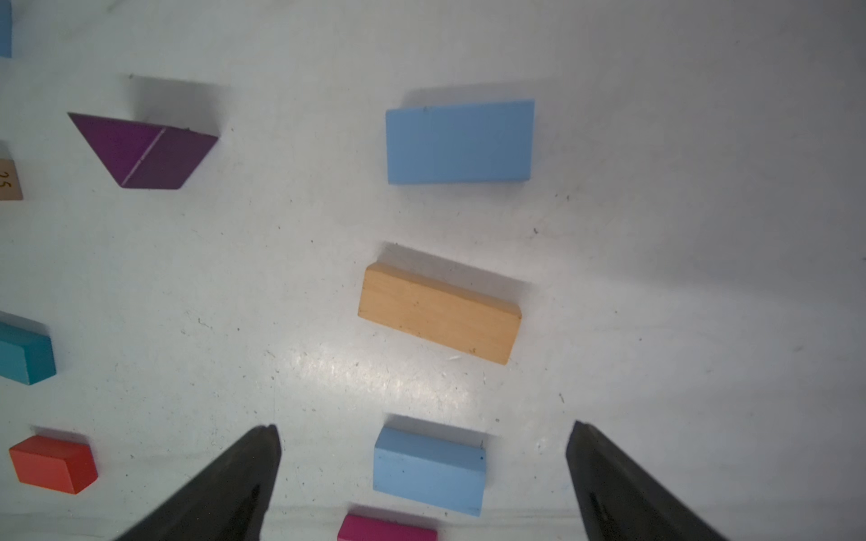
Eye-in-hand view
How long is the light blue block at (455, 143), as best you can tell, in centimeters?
Approx. 6.1 cm.
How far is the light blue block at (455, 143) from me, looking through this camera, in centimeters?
Approx. 12.7 cm.
